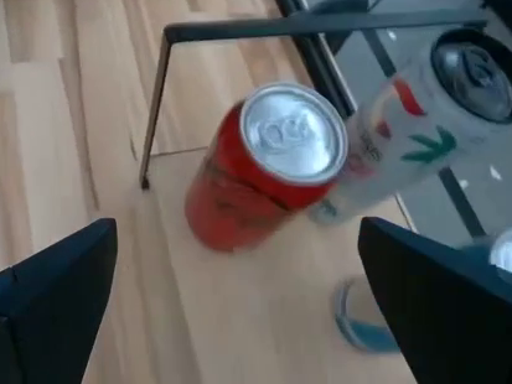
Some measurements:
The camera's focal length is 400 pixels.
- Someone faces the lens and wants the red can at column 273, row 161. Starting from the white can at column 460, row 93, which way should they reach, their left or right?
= right
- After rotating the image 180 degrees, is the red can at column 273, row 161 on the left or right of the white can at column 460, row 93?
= right
